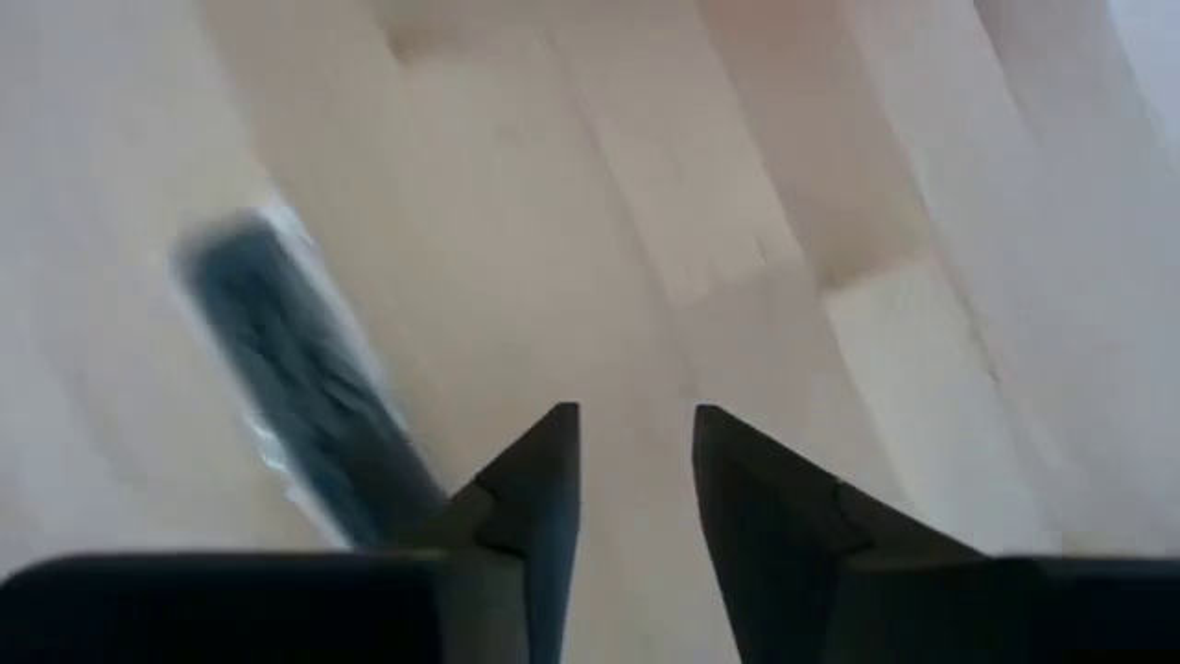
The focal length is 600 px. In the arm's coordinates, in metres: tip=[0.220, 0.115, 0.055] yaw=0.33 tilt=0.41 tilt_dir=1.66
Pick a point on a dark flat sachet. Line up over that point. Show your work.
Dark flat sachet: at (305, 397)
Spot straight below the gripper: (598, 399)
Error right in the image ≈ -0.084 m
Error up in the image ≈ 0.001 m
Image right, in the arm's axes = (cos(yaw), sin(yaw)) = (cos(0.33), sin(0.33)) = (0.946, 0.324)
Image up, in the arm's axes = (-sin(yaw), cos(yaw)) = (-0.324, 0.946)
Move = error right × image right + error up × image up = -0.084 × (0.946, 0.324) + 0.001 × (-0.324, 0.946) = (-0.080, -0.026) m
Goal = tip + move = (0.220, 0.115) + (-0.080, -0.026) = (0.140, 0.089) m
Length of the move = √((-0.080)² + (-0.026)²) = 0.084 m
Already lined up (within 0.02 m)? 0.084 ≥ 0.02, so no
